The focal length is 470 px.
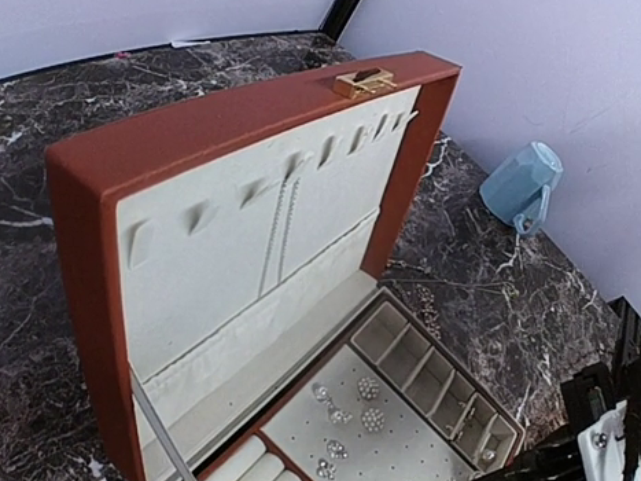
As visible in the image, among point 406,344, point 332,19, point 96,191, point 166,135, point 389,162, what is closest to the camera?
point 96,191

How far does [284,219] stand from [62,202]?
0.384ft

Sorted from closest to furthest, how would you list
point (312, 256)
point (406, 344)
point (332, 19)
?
point (312, 256) → point (406, 344) → point (332, 19)

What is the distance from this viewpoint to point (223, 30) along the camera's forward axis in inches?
25.56

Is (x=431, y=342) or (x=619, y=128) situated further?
(x=619, y=128)

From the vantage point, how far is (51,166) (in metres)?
0.10

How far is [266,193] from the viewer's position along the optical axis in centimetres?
18.4

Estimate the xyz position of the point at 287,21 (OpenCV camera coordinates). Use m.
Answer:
(-0.053, -0.379, 0.755)

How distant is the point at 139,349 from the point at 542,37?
2.425 feet

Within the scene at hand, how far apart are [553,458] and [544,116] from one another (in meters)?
0.67

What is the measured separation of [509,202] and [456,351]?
281 mm

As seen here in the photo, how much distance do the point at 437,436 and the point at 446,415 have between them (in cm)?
2.3

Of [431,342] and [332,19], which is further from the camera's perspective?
[332,19]

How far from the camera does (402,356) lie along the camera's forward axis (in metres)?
0.32

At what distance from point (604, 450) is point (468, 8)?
0.74m

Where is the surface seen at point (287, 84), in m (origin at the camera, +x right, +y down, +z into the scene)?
(-0.011, -0.056, 0.163)

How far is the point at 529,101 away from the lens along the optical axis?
701mm

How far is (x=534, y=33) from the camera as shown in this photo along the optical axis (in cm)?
65.5

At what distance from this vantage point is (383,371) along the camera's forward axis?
0.30 meters

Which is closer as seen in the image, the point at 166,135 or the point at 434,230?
the point at 166,135

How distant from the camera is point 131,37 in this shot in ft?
1.72

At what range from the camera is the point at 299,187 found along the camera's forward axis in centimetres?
20.6

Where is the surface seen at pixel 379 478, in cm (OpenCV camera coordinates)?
(3.6, 13.7, 24.8)
